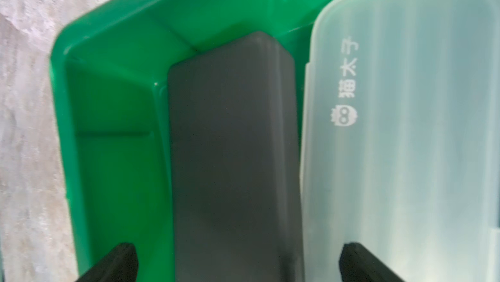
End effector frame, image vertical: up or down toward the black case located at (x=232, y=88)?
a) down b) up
b
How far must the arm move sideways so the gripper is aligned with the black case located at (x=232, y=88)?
3 mm left
